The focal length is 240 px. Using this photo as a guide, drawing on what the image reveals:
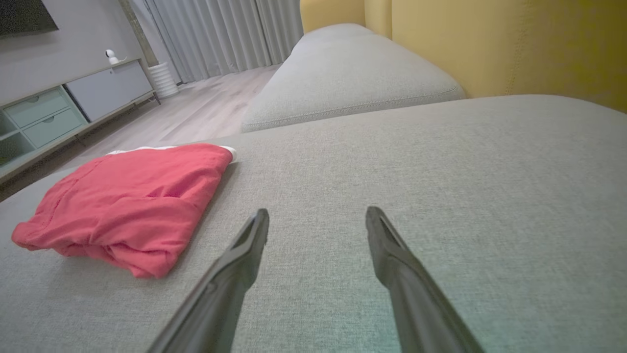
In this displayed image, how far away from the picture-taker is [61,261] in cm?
22.2

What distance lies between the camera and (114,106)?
213.6 cm

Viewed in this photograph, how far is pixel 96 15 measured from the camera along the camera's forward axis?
2.318 meters

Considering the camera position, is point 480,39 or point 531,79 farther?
point 480,39

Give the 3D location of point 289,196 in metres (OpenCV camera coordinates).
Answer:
(-0.023, 0.000, 0.226)

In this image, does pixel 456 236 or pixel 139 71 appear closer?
pixel 456 236

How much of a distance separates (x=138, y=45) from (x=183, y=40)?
2.137 feet

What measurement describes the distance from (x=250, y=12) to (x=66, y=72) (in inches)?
83.93

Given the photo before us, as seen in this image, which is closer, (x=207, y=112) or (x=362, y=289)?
(x=362, y=289)

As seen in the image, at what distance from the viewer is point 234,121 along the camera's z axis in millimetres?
1681

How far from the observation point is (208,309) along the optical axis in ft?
0.201

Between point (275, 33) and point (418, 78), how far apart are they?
332.3 centimetres

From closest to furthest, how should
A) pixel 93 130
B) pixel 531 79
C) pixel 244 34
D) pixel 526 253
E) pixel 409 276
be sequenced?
pixel 409 276, pixel 526 253, pixel 531 79, pixel 93 130, pixel 244 34

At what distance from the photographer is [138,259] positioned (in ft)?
0.579

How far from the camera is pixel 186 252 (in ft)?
0.645

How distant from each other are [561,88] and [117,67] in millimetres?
3056

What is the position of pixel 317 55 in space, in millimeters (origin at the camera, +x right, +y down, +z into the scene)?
(15, -558, 945)

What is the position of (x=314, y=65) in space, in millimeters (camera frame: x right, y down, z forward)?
(3, -427, 784)

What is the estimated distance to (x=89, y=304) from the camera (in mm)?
179

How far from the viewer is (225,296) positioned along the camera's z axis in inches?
2.62

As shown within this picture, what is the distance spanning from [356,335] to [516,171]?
19.5 centimetres

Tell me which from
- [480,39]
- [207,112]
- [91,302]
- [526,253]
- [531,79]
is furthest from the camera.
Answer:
[207,112]

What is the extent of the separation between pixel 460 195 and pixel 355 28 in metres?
1.818
